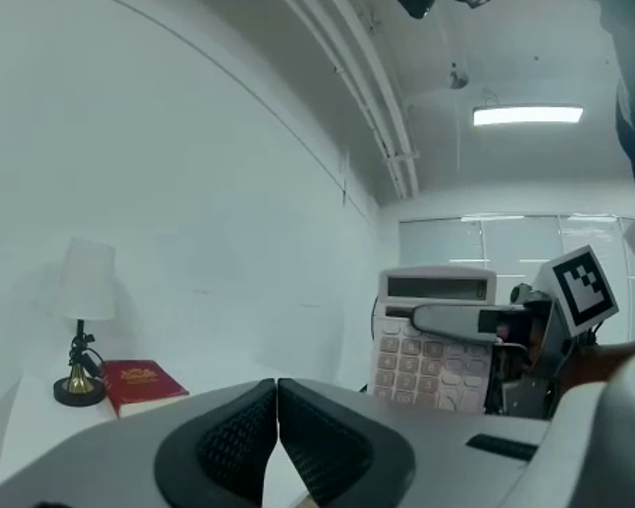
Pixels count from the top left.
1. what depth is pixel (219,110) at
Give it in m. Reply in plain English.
About 0.83m.
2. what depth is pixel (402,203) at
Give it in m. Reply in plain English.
About 3.03m.
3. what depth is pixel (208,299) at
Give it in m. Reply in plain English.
About 0.73m.
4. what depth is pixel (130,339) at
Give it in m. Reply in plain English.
About 0.46m.
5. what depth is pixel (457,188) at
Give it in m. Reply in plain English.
About 2.73m.
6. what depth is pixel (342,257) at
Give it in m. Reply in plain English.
About 1.84m.
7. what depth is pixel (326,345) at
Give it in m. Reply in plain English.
Close to 1.54m.
